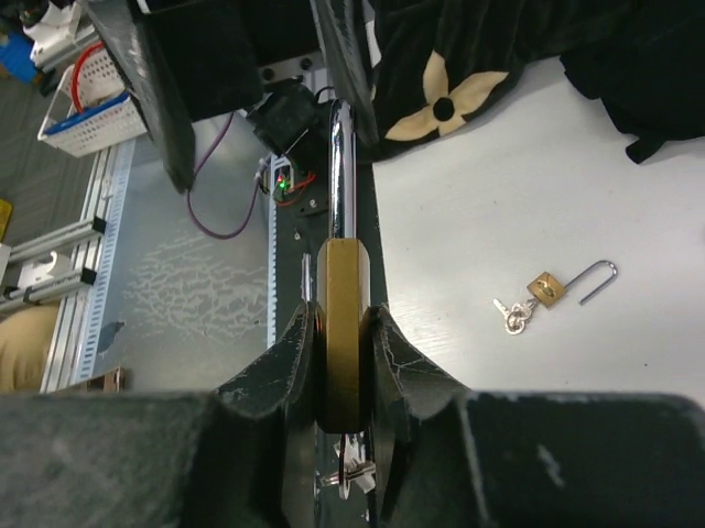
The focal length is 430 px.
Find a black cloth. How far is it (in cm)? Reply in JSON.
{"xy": [644, 72], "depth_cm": 40.9}
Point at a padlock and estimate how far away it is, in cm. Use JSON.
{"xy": [544, 288], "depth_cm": 44.5}
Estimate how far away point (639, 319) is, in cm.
41.0
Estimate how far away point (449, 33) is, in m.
0.485
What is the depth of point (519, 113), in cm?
54.6
